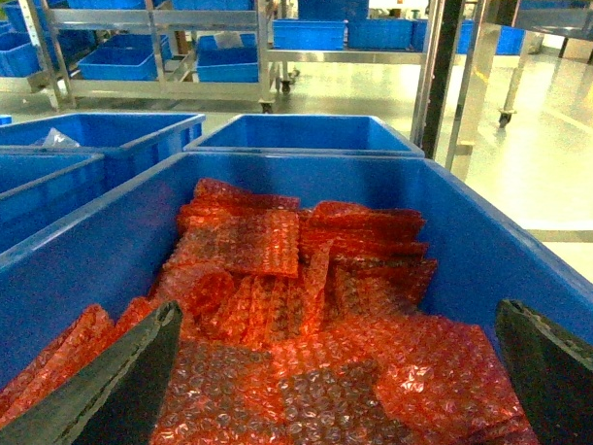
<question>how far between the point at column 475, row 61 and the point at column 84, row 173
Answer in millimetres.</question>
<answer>688 mm</answer>
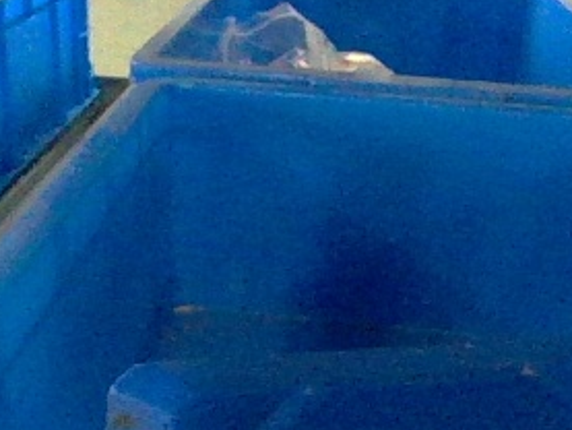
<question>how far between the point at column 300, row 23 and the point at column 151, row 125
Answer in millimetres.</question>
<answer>302 mm</answer>
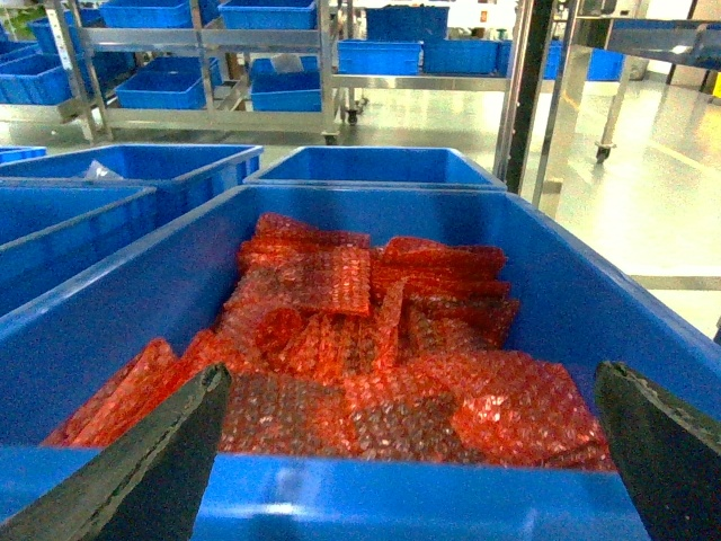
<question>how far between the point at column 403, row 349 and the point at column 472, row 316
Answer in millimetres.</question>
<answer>103 mm</answer>
